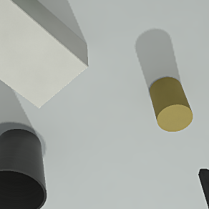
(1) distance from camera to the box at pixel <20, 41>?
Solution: approximately 0.361 meters
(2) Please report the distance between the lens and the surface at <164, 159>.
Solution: approximately 0.537 meters
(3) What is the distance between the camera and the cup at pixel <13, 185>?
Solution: approximately 0.493 meters
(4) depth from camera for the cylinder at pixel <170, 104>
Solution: approximately 0.413 meters
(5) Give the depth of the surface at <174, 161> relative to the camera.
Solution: approximately 0.540 meters
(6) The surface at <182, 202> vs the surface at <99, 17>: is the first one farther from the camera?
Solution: yes
